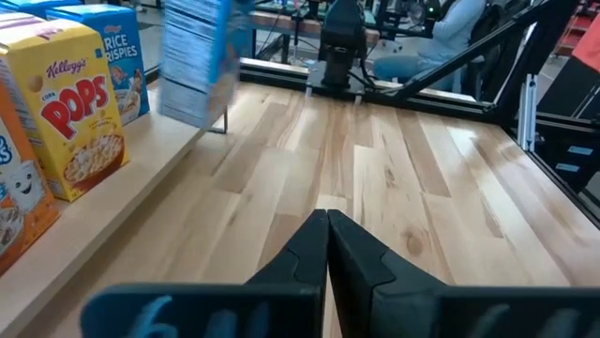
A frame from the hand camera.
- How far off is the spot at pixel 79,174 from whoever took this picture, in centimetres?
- approximately 25.1 centimetres
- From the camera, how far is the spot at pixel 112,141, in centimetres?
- approximately 27.8 centimetres
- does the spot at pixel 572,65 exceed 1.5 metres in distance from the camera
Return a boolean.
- true
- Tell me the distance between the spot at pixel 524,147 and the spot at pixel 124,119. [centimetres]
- approximately 66.4 centimetres
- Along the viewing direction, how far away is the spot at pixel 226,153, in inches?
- approximately 16.9 inches
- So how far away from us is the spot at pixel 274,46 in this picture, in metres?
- approximately 2.517 metres
